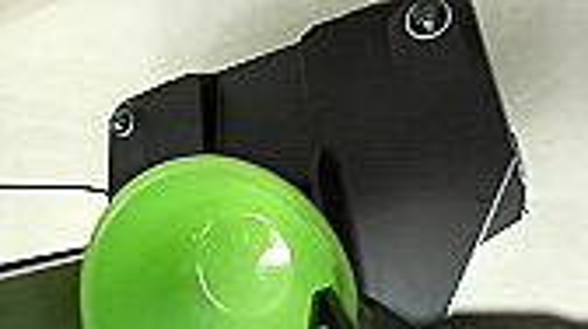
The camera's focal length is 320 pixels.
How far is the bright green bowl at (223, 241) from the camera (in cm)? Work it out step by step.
Actual span ≈ 12.0 cm
Edges: (92, 241), (334, 241)
Apparent span = 334 - 92 = 242 px
Depth = focal length * actual span / apparent span = 320 * 12.0 / 242 = 15.9 cm
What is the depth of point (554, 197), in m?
0.569
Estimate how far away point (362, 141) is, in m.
0.409
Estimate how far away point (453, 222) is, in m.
0.356
